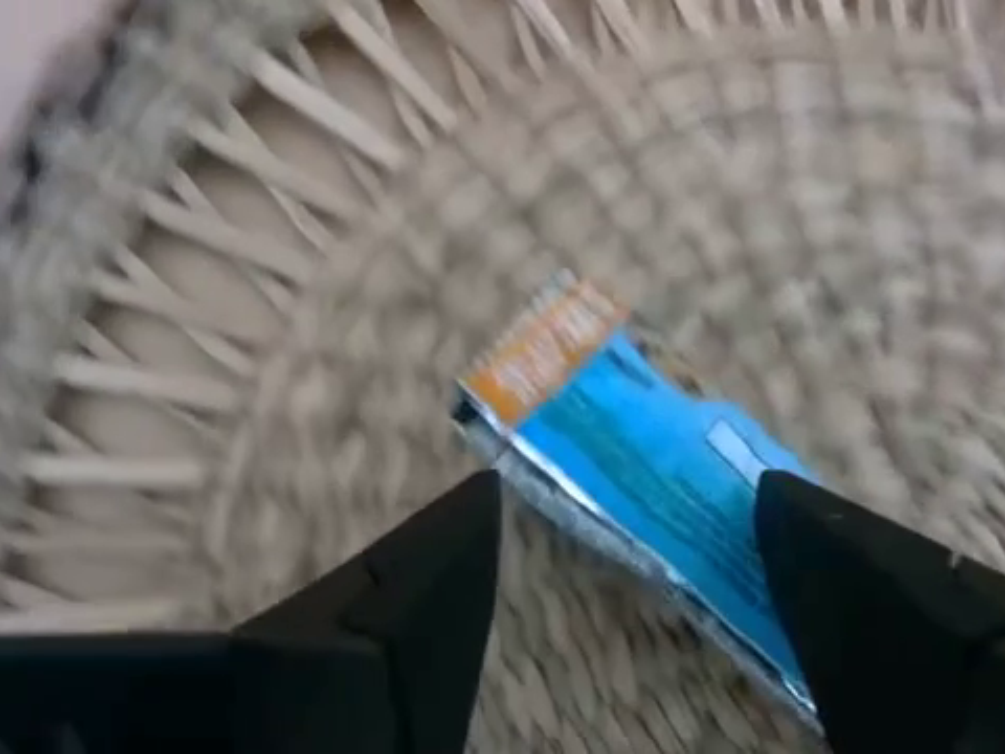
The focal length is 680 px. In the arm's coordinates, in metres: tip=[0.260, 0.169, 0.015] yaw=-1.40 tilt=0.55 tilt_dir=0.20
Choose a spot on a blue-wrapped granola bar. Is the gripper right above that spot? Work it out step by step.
Blue-wrapped granola bar: pixel (658, 493)
Where the gripper would land: (632, 496)
Error right in the image ~ 0.004 m
Error up in the image ~ 0.001 m
Image right, in the arm's axes = (cos(yaw), sin(yaw)) = (cos(-1.40), sin(-1.40)) = (0.170, -0.985)
Image up, in the arm's axes = (-sin(yaw), cos(yaw)) = (0.985, 0.170)
Move = error right * image right + error up * image up = 0.004 * (0.170, -0.985) + 0.001 * (0.985, 0.170) = (0.002, -0.004) m
Target = tip + move = (0.260, 0.169) + (0.002, -0.004) = (0.262, 0.165) m
Distance to move = sqrt(0.002**2 + (-0.004)**2) = 0.004 m
Lined up (within 0.02 m)? 0.004 < 0.02, so yes
